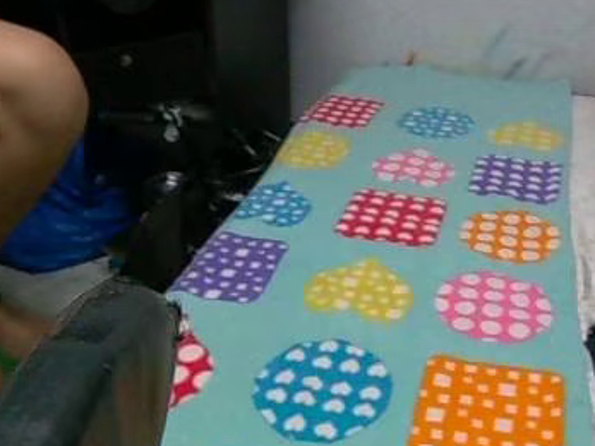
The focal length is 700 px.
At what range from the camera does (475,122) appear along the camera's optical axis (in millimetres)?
1218

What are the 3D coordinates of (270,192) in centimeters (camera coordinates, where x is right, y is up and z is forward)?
(-3.9, 4.1, 100.7)

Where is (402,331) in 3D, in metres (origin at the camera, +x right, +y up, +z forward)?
(0.110, -0.116, 0.732)

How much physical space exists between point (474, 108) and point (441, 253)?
1.622 feet

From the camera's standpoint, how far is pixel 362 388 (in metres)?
0.658

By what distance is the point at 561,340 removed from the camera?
27.99 inches

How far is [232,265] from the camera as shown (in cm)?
85.0

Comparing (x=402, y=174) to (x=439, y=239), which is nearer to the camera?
(x=439, y=239)

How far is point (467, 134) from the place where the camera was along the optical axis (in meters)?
1.175

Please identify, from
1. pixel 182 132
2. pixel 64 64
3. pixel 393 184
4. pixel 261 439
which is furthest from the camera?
pixel 182 132

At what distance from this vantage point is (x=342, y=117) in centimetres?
124.3

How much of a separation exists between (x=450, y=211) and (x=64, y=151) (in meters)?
0.508

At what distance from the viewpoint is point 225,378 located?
26.60 inches

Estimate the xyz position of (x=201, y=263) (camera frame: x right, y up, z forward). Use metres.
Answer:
(-0.116, -0.050, 0.856)

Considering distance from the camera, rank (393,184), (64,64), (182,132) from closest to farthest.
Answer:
(64,64) < (393,184) < (182,132)

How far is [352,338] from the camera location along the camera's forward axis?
28.48 inches

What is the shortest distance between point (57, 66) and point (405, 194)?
47.9 cm

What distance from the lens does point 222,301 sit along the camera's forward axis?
78.7 centimetres

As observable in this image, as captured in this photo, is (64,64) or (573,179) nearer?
(64,64)

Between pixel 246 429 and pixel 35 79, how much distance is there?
1.599 feet

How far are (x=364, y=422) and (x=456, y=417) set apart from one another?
0.278 feet

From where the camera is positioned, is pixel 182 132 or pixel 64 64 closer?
pixel 64 64

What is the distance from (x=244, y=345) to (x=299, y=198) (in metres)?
0.324
